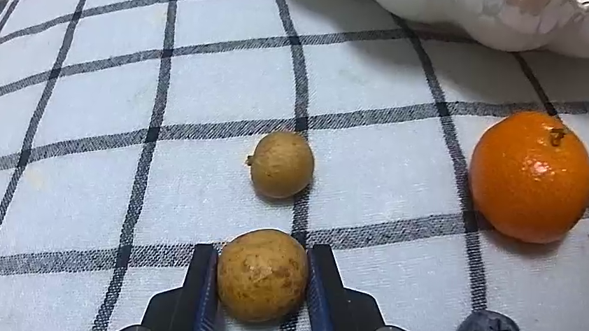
<question>If the image is covered over from the top downward, is the speckled tan fruit at (264, 267) hidden before the small speckled brown fruit at (280, 163)?</question>
<answer>no</answer>
<question>If the image is read out row by row starting from the top, is the speckled tan fruit at (264, 267) reached before the small speckled brown fruit at (280, 163)?</question>
<answer>no</answer>
